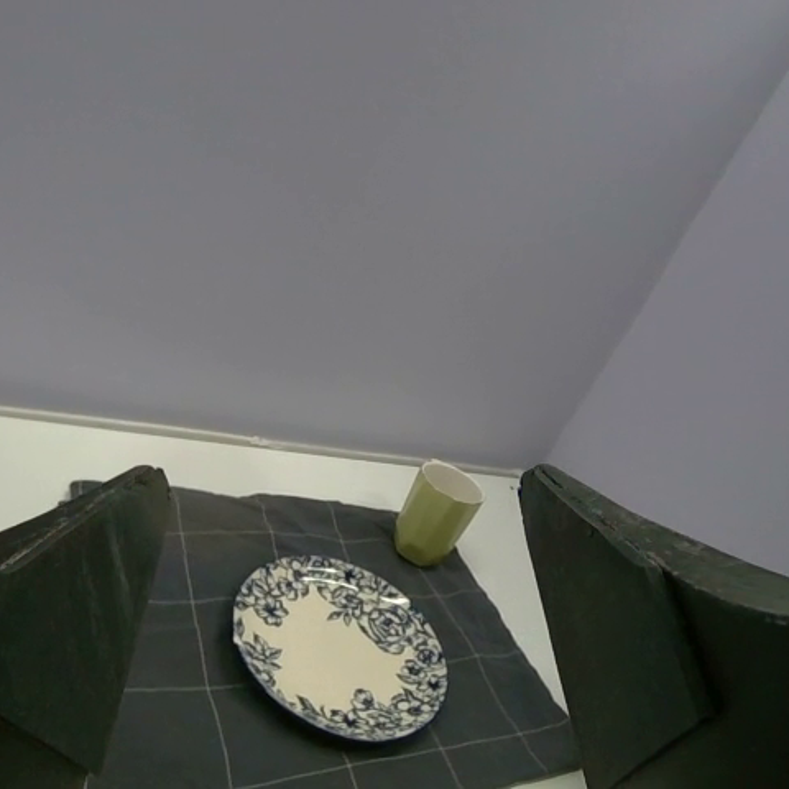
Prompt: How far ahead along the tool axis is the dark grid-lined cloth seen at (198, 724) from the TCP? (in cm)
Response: Approximately 3.5 centimeters

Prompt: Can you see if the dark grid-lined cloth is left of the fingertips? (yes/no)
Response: Yes

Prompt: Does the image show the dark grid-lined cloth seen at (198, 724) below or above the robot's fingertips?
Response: Below

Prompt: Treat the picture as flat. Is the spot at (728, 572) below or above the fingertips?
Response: Below

